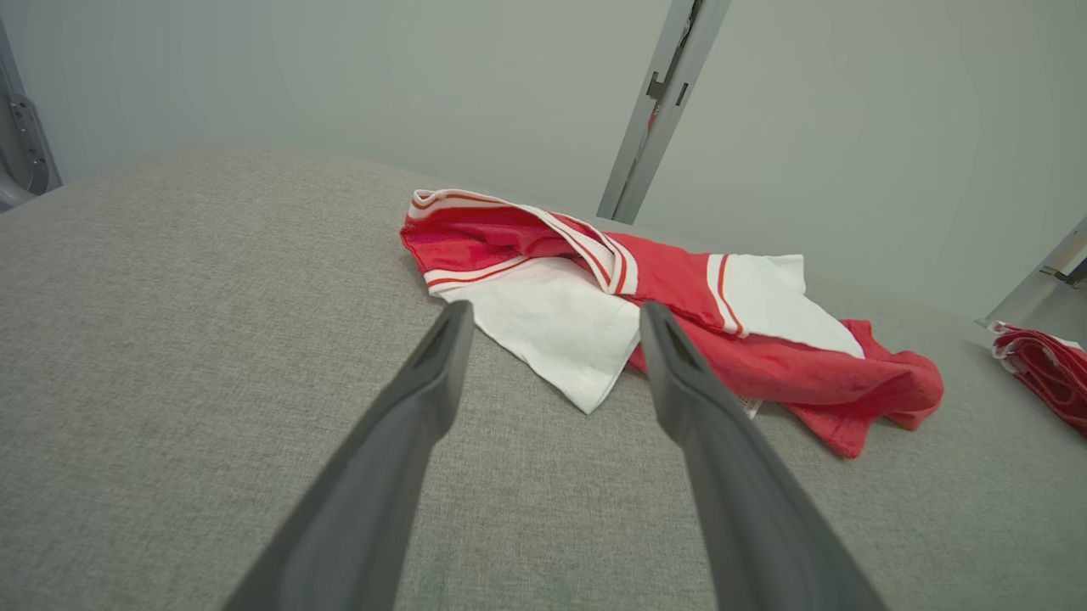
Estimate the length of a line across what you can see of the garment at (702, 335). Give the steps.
Actual size ≈ 31.9 cm
Edge pixels: (426, 282), (941, 382)
Size in pixels = √((941 - 426)² + (382 - 282)²) = 525 px
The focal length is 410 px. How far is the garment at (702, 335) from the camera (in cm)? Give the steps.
Distance from the camera = focal length · actual size / size in pixels = 410 · 31.9 / 525 = 24.9 cm
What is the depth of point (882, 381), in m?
0.240
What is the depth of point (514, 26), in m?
0.602
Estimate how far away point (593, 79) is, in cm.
64.6
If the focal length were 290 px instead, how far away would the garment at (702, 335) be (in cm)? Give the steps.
Distance from the camera = focal length · actual size / size in pixels = 290 · 31.9 / 525 = 17.6 cm
